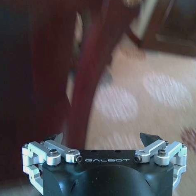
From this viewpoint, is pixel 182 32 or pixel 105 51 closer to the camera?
pixel 105 51

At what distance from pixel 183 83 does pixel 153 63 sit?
1.157 ft

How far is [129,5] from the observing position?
0.260 meters

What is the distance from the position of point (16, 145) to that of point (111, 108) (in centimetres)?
59.6

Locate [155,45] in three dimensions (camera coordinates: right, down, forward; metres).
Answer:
(0.649, -0.594, 1.855)

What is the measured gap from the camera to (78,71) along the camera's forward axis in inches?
15.51

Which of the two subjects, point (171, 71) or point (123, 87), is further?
point (171, 71)

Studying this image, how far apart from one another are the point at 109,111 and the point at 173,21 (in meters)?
1.304

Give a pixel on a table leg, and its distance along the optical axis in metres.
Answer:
[87, 81], 0.419 metres

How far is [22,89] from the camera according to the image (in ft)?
2.477

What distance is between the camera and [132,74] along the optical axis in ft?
4.692

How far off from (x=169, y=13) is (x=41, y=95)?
1.534 meters

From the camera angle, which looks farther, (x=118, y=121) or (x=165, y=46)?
(x=165, y=46)

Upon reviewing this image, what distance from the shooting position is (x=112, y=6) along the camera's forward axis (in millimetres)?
255

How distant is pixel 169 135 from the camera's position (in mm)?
1011

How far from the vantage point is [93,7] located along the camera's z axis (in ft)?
0.835

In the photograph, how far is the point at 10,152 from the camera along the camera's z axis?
64.9 centimetres

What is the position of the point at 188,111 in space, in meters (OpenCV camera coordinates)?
(0.674, 0.103, 1.227)
